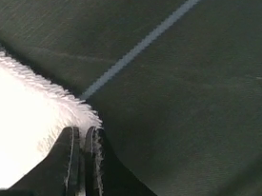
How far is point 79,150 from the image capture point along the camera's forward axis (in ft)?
0.38

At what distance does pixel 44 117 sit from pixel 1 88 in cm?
2.1

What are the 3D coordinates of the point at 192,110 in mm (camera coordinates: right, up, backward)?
(25, -5, -159)

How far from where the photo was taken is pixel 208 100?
0.16 metres

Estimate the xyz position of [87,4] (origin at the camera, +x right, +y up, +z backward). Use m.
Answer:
(-0.017, 0.037, -0.145)

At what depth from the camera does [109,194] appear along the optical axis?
81mm

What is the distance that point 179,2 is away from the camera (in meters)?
0.15

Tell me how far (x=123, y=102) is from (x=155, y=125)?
0.056 feet

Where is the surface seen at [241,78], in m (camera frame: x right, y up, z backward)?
(0.045, 0.008, -0.158)

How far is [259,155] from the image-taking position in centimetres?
16.7

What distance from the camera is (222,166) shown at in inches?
6.55

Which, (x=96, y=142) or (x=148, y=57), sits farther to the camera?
(x=148, y=57)

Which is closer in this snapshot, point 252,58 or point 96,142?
point 96,142

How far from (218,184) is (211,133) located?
0.077ft

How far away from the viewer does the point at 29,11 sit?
14.4 centimetres

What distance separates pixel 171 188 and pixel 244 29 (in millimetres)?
74

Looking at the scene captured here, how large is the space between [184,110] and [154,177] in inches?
1.26

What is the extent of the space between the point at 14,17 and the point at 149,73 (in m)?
0.06

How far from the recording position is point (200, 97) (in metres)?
0.16

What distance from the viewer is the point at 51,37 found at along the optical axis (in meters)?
0.15

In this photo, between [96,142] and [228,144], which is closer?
[96,142]
